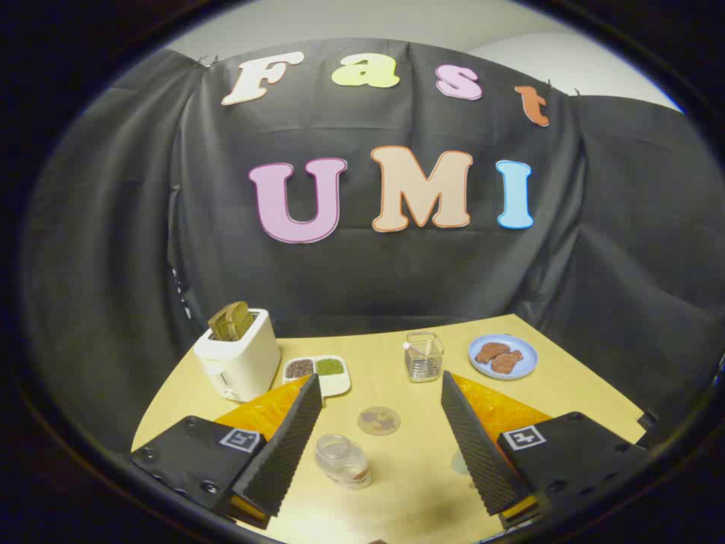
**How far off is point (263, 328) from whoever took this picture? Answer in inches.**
19.3

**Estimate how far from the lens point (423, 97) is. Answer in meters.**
0.601

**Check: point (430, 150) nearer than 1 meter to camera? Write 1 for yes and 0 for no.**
1

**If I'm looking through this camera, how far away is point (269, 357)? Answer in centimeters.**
49.7

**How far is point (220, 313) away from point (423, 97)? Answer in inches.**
36.0

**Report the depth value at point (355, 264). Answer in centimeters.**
79.2

